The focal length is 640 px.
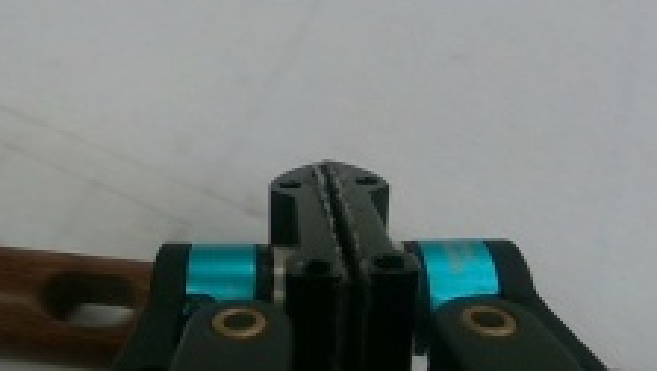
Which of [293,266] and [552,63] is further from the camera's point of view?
[552,63]

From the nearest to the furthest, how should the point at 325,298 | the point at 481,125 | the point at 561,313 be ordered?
the point at 325,298
the point at 561,313
the point at 481,125

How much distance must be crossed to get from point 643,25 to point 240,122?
0.341 ft

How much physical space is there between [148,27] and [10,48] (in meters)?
0.031

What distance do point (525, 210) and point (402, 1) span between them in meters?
0.060

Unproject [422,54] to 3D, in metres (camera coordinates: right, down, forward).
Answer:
(0.021, -0.030, 0.150)

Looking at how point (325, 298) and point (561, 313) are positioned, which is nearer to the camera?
point (325, 298)

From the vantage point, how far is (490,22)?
0.159m

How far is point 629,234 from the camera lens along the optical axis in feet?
0.434

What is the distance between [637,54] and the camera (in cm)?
16.0

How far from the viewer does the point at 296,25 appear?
0.149 m

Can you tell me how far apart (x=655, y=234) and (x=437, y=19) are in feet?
0.219

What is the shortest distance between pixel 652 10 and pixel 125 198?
0.137 meters

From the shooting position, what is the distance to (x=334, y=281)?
71mm

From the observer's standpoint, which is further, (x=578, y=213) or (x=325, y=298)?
(x=578, y=213)

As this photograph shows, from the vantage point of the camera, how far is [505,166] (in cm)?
13.6

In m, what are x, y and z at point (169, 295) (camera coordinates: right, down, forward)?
(-0.019, 0.013, 0.074)

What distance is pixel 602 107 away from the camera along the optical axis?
0.149 meters

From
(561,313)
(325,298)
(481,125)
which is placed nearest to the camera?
(325,298)

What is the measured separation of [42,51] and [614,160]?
0.408ft

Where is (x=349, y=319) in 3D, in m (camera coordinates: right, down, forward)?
(0.002, 0.015, 0.074)

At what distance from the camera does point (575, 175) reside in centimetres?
13.8

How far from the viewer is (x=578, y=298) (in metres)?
0.123
